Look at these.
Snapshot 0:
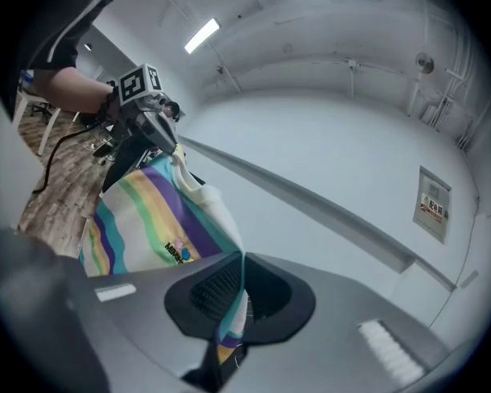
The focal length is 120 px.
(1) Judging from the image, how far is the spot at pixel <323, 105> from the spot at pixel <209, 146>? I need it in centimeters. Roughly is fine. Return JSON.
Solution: {"estimate_cm": 182}
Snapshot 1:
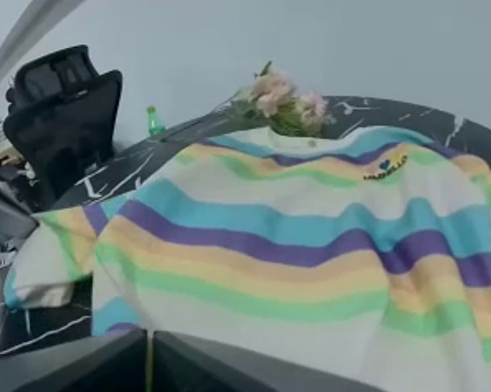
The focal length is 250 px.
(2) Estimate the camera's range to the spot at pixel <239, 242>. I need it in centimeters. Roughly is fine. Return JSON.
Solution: {"estimate_cm": 22}
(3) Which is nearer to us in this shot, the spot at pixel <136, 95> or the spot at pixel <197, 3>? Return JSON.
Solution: {"estimate": "spot at pixel <197, 3>"}
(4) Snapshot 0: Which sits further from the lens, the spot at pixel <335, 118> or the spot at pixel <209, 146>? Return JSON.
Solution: {"estimate": "spot at pixel <209, 146>"}
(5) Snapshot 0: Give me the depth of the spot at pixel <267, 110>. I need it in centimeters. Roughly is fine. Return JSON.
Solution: {"estimate_cm": 160}
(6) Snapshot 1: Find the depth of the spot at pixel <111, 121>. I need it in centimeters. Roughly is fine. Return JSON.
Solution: {"estimate_cm": 98}
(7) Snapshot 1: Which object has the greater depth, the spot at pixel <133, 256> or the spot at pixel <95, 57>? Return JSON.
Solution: {"estimate": "spot at pixel <95, 57>"}
